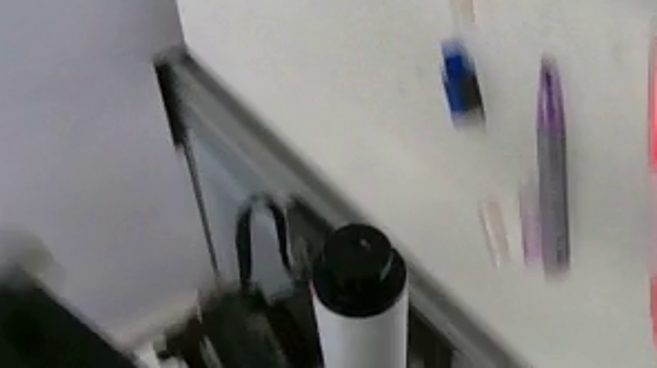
1. Estimate the black cap located at 358,273's real width, not how big it looks in the image. Tell me briefly.
About 1.0 centimetres across.
2. So how far away from us is the black cap located at 358,273 in this picture? Tell me briefly.
Its depth is about 9.2 centimetres.
